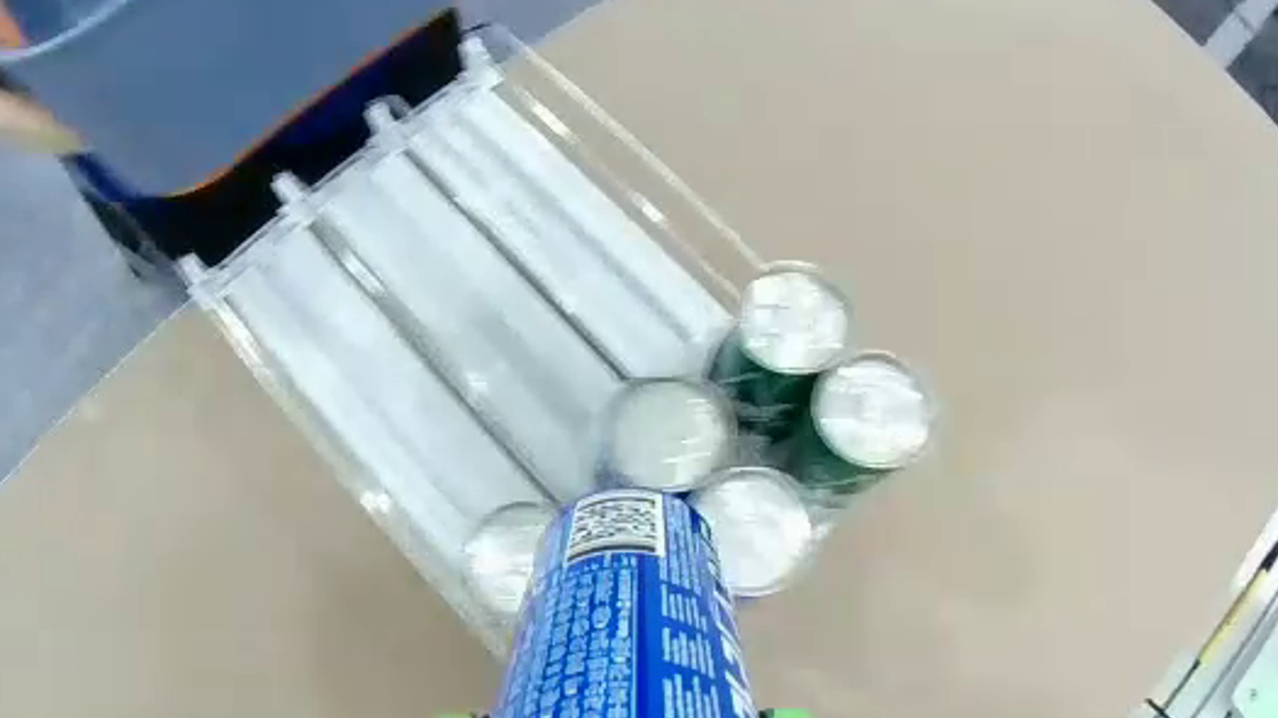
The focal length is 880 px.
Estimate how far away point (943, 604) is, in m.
0.480
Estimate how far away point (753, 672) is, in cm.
47.2
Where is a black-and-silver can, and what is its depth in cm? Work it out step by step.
Pixel: (668, 432)
Edge pixels: (604, 434), (733, 434)
Size in the image = 733 - 604 = 129 px
True size ≈ 5.2 cm
Depth = focal length * true size / size in the image = 880 * 5.2 / 129 = 35.5 cm
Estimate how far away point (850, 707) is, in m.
0.468
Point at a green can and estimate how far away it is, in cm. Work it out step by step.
Pixel: (787, 334)
Edge pixels: (736, 322), (816, 373)
Size in the image = sqrt((816 - 736)^2 + (373 - 322)^2) = 95 px
True size ≈ 4.0 cm
Depth = focal length * true size / size in the image = 880 * 4.0 / 95 = 37.1 cm
